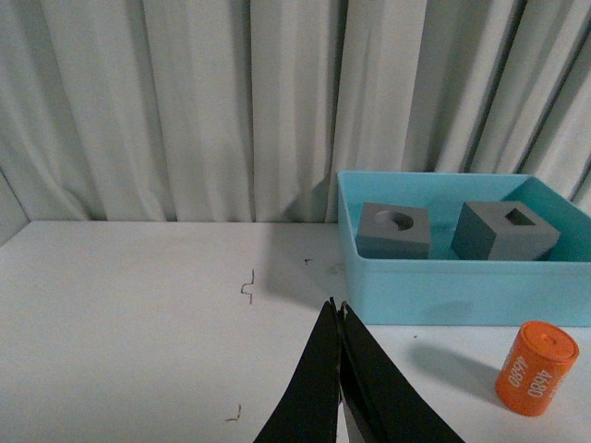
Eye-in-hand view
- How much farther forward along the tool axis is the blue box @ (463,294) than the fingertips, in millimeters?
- roughly 239 millimetres
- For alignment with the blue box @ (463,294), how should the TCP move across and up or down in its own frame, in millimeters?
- right: 179 millimetres / down: 201 millimetres
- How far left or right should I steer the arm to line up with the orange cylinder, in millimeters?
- right: 201 millimetres
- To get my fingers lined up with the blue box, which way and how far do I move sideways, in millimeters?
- right: 179 millimetres
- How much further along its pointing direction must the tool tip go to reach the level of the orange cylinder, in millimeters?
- roughly 136 millimetres
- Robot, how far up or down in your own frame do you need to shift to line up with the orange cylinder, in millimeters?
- down: 180 millimetres
